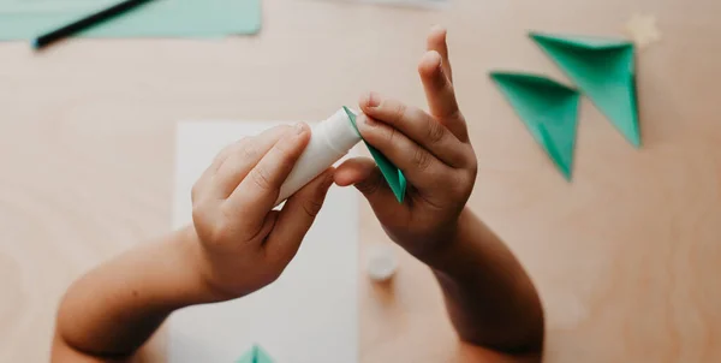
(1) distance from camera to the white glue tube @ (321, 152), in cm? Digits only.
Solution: 54.7
